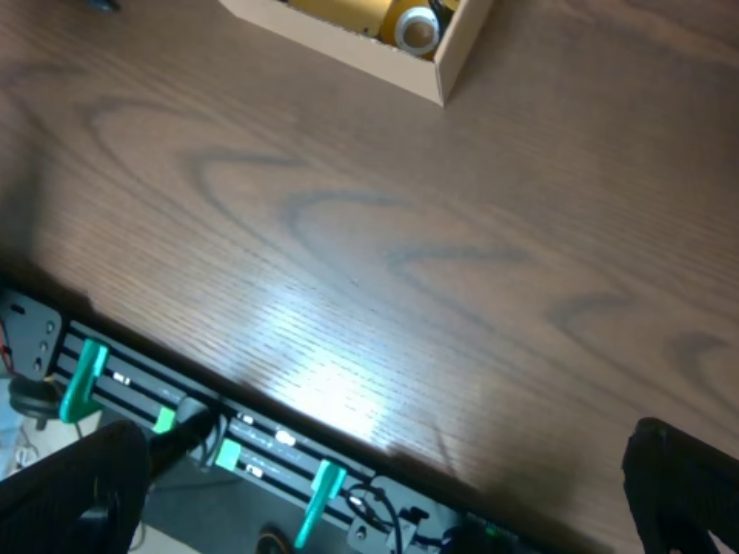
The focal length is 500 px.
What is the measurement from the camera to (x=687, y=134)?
1.191 feet

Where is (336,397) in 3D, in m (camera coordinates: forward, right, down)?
(0.430, -0.028, 0.104)

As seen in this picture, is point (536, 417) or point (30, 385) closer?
point (536, 417)

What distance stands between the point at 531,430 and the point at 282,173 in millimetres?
295

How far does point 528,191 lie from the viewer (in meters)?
0.39

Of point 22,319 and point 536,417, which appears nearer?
point 536,417

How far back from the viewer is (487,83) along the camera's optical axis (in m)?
0.39

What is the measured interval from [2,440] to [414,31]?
0.52 meters

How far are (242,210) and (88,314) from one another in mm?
181

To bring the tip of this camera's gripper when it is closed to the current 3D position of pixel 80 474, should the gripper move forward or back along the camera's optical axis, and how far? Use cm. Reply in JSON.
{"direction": "back", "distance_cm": 1.8}

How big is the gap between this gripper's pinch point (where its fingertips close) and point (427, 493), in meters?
0.34

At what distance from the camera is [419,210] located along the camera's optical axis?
403 millimetres

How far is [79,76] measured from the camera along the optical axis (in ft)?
1.47

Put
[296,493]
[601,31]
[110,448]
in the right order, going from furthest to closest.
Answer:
[296,493]
[601,31]
[110,448]

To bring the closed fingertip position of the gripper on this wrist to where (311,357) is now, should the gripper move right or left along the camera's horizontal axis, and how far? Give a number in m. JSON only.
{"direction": "left", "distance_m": 0.051}

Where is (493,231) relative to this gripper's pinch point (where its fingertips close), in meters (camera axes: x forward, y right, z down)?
(0.299, 0.097, -0.070)

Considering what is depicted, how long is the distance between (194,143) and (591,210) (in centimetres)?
33.2

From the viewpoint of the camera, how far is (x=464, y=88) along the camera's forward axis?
389 millimetres

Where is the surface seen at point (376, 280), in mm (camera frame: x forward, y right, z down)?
(415, 6, 3)

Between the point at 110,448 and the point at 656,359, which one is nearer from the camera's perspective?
the point at 110,448

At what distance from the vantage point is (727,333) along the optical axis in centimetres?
37.0

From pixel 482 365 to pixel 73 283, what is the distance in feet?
1.24

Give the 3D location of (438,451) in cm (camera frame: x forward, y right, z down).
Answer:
(41.8, 5.8, 14.6)

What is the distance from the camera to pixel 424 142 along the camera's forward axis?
0.40 meters

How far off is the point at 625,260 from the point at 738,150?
4.39 inches

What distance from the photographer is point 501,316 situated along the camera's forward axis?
399mm

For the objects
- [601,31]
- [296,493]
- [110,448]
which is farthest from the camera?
[296,493]
